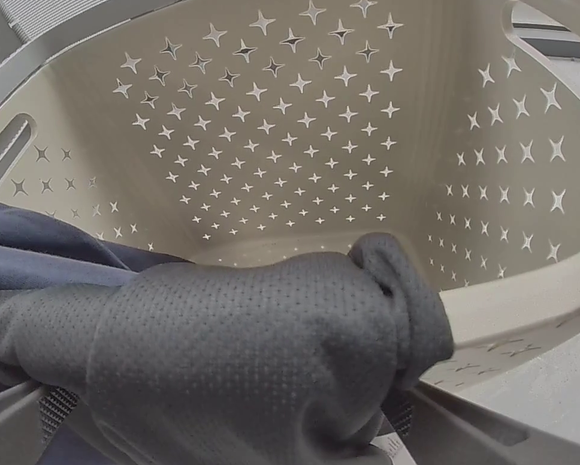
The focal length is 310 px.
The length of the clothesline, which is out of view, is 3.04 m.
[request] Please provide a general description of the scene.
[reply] A plastic basket with perforated walls occupies most of the view. In the foreground, a bunched piece of dark fabric is positioned in front of the basket, with some bluish fabric visible to the left.
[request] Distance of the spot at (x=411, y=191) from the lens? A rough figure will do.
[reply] 35 cm
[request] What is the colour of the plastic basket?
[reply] Beige
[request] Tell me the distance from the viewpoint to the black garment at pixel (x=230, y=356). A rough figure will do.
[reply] 5 cm
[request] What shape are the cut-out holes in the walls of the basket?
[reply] Four-pointed stars
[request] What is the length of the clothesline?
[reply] The clothesline is 3.04 m long.
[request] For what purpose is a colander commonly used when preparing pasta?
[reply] A colander is commonly used to drain the water from cooked pasta.
